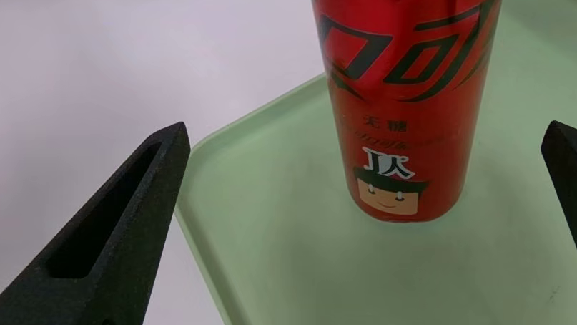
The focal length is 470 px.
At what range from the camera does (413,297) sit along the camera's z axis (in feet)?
0.663

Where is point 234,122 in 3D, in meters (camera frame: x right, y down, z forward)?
(-0.030, -0.023, 0.268)

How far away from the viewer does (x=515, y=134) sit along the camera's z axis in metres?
0.232

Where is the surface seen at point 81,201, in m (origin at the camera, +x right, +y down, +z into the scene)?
(-0.116, 0.022, 0.272)

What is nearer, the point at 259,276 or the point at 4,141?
the point at 259,276

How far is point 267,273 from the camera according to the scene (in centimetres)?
22.3

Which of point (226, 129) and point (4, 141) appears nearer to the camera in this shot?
point (226, 129)

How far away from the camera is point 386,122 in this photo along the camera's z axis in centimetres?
15.0

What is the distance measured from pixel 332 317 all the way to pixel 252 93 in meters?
0.144

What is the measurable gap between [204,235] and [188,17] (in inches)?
6.90

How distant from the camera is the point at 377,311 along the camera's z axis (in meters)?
0.202

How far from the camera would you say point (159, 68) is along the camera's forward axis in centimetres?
31.7

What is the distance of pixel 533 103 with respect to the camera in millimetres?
239

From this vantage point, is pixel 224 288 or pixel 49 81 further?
pixel 49 81

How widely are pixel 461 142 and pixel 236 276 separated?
0.123m

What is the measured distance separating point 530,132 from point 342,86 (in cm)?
13.6

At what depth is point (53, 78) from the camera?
0.334 m

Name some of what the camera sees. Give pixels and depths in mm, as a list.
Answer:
- red drink can (406, 76): 130 mm
